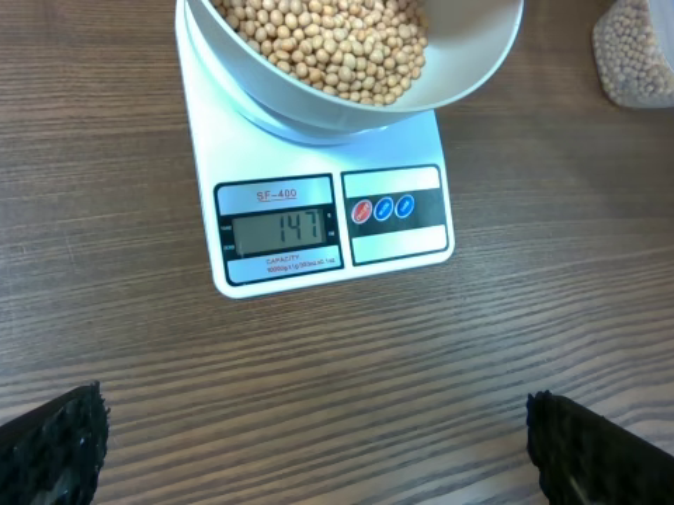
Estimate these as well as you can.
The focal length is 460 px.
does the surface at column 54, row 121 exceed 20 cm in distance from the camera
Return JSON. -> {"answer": true}
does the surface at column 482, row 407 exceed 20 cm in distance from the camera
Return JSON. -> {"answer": true}
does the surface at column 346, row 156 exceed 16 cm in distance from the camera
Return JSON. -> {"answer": true}
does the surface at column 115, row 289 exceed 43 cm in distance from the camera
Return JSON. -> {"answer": false}
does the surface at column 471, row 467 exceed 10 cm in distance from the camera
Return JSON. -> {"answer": true}
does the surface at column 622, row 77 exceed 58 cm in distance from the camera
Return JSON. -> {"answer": false}
